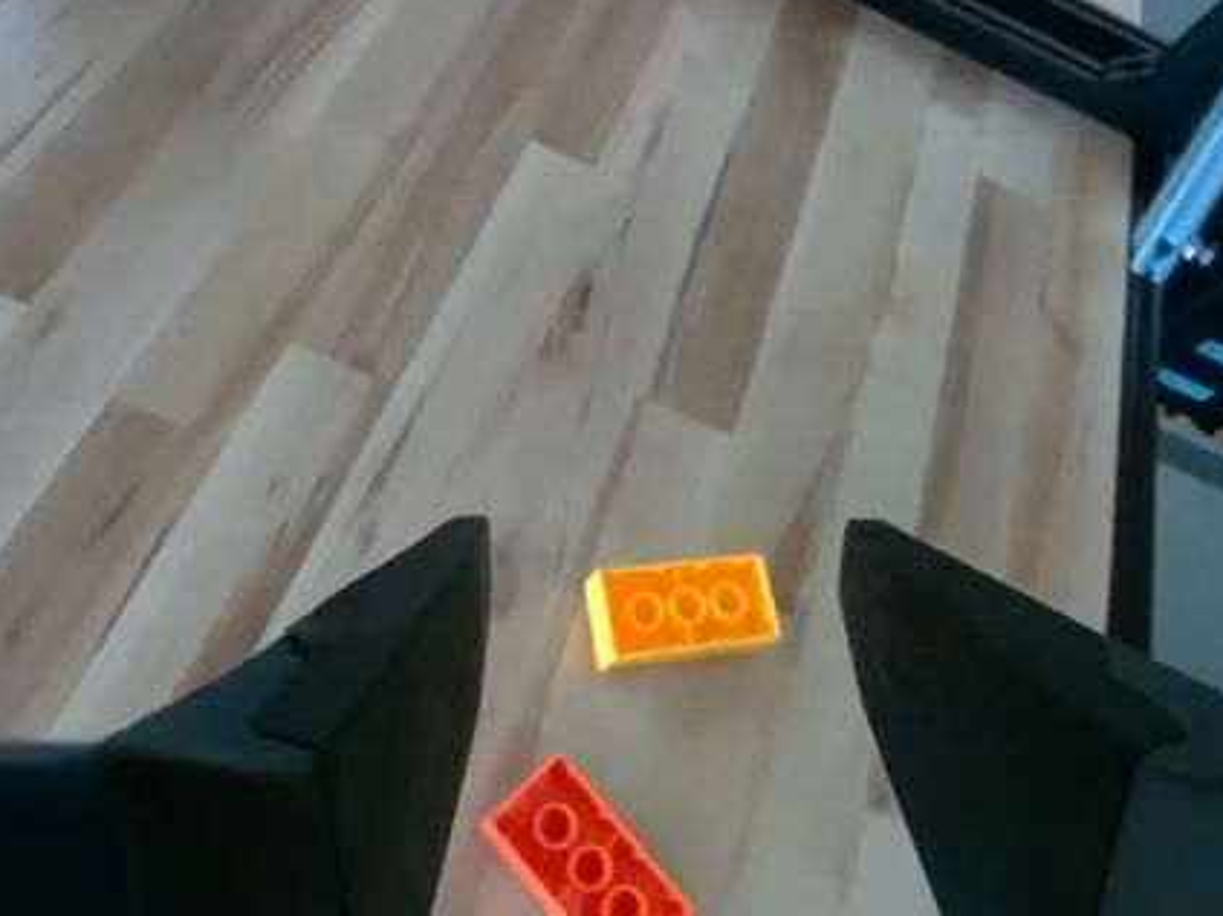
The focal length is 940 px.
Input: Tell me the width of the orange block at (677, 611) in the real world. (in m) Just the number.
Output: 0.033
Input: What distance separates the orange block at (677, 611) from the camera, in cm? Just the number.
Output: 32.9
